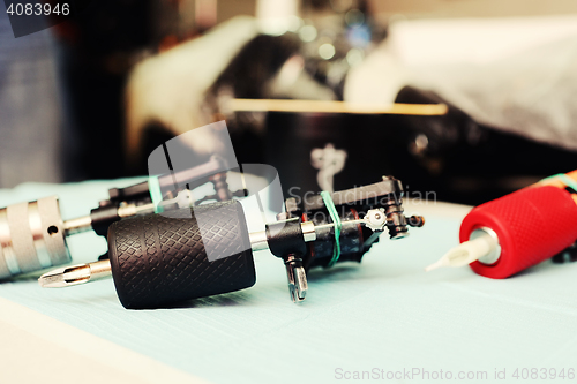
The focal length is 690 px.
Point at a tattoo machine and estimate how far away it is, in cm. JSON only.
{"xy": [230, 243], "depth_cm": 24.2}
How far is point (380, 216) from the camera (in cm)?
25.2
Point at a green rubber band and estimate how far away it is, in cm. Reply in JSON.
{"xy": [337, 226], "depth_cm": 25.7}
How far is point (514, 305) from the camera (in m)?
0.26
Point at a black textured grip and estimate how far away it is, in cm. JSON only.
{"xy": [181, 255], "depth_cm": 24.0}
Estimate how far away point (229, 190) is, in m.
0.29
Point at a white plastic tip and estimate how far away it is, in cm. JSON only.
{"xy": [465, 253], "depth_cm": 26.9}
